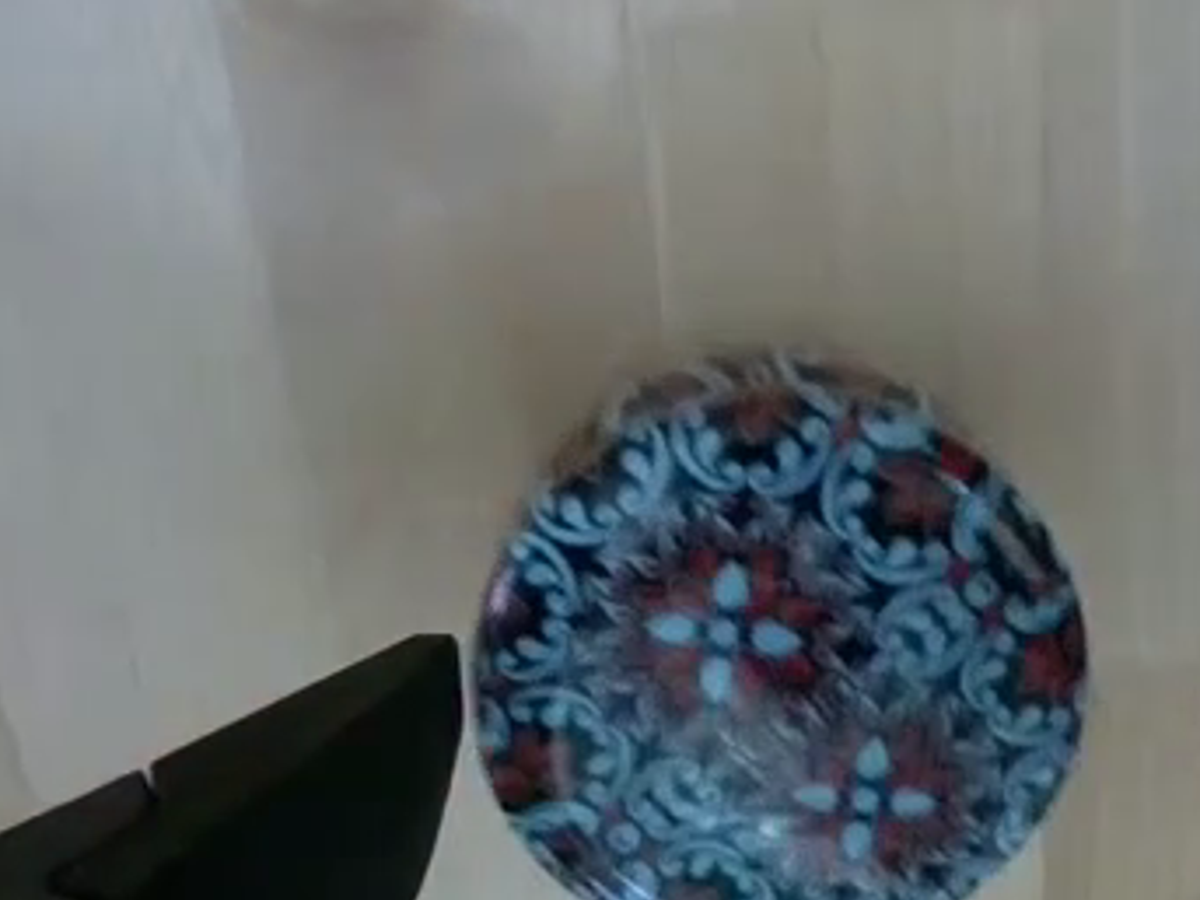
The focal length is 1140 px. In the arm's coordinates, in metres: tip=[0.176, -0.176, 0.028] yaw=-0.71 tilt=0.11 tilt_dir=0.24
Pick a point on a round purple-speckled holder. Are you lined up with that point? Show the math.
Round purple-speckled holder: at (781, 653)
Going straight down, the gripper lands at: (832, 688)
Error right in the image ≈ -0.005 m
Error up in the image ≈ 0.005 m
Image right, in the arm's axes = (cos(yaw), sin(yaw)) = (cos(-0.71), sin(-0.71)) = (0.758, -0.652)
Image up, in the arm's axes = (-sin(yaw), cos(yaw)) = (0.652, 0.758)
Move = error right × image right + error up × image up = -0.005 × (0.758, -0.652) + 0.005 × (0.652, 0.758) = (-0.001, 0.007) m
Target = tip + move = (0.176, -0.176) + (-0.001, 0.007) = (0.175, -0.169) m
Distance to move = √((-0.001)² + 0.007²) = 0.007 m
Lined up (within 0.02 m)? 0.007 < 0.02, so yes
